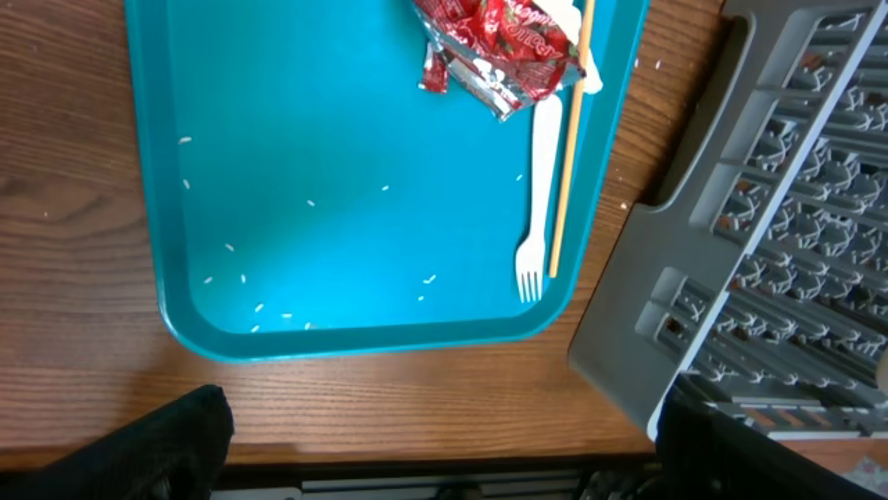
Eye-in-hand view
Q: Compute the distance from the fingertips to the fork.
A: Around 276 millimetres, I'd say.
Q: Looking at the wrist camera feed, what's the up/down separation between the teal tray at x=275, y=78 and the gripper's pointing line?
A: Looks like 48 millimetres up.
Q: How much left-right adjustment before the fingers are lined up with the teal tray?
A: Maybe 97 millimetres left.
Q: How far forward must the end effector still travel before its fingertips draw even with the teal tray?
A: Something like 203 millimetres.
